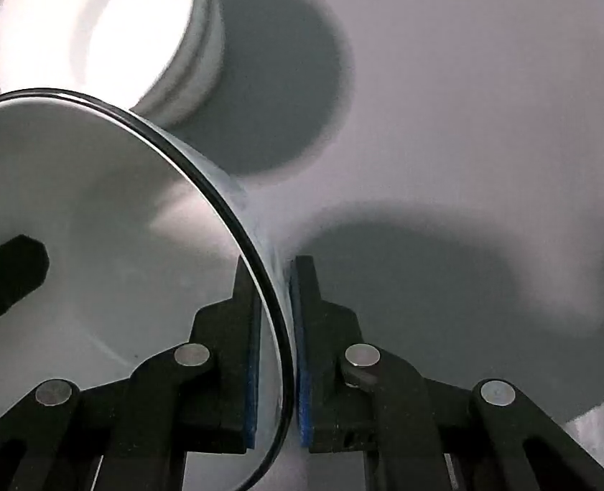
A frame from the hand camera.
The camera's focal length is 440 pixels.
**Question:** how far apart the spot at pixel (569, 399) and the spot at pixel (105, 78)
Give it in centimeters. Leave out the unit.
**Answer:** 31.8

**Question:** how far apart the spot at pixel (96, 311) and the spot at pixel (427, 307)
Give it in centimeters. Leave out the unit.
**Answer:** 15.5

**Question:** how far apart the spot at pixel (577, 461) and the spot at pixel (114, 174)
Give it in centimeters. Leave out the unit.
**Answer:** 13.4

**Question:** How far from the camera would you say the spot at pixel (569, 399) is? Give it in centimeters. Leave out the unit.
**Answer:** 21.3

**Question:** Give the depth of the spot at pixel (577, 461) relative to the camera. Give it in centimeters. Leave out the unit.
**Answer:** 5.5

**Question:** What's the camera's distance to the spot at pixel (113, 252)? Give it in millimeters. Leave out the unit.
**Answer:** 133

